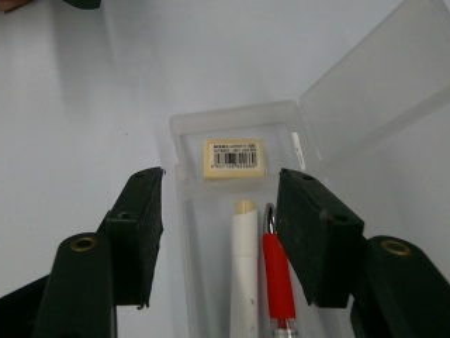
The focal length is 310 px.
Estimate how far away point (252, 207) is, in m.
0.155
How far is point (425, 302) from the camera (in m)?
0.051
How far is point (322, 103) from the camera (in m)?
0.152
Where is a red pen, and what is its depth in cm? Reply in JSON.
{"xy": [279, 278], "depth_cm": 14.3}
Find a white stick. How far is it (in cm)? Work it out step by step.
Pixel: (246, 259)
Edges: (232, 268), (258, 268)
Size in the image = 258 − 232 = 26 px
Actual size ≈ 1.2 cm
Depth = focal length × actual size ÷ size in the image = 310 × 1.2 ÷ 26 = 14.3 cm
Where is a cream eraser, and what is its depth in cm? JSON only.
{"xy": [234, 157], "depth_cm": 16.4}
